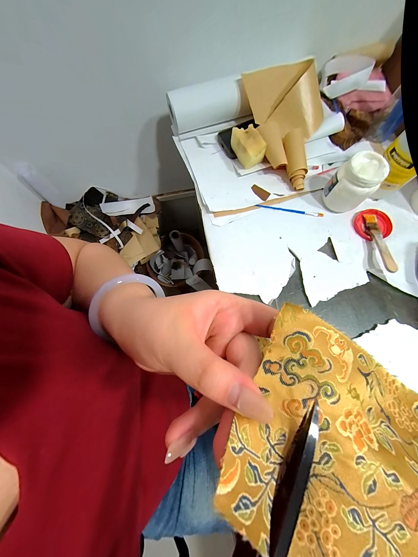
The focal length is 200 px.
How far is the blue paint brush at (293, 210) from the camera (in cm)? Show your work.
Edges: (255, 205), (323, 215)
True size across the line of sight ≈ 14.8 cm
Size in the image = √((323 - 255)² + (215 - 205)²) = 69 px
Distance = focal length · true size / size in the image = 200 · 14.8 / 69 = 42.9 cm
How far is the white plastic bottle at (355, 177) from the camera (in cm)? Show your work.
Edges: (324, 205), (384, 158)
True size across the line of sight ≈ 15.0 cm
Size in the image = √((384 - 324)² + (205 - 158)²) = 76 px
Distance = focal length · true size / size in the image = 200 · 15.0 / 76 = 39.5 cm
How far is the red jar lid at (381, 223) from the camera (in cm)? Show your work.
Edges: (351, 224), (392, 225)
True size across the line of sight ≈ 8.6 cm
Size in the image = √((392 - 351)² + (225 - 224)²) = 41 px
Distance = focal length · true size / size in the image = 200 · 8.6 / 41 = 42.0 cm
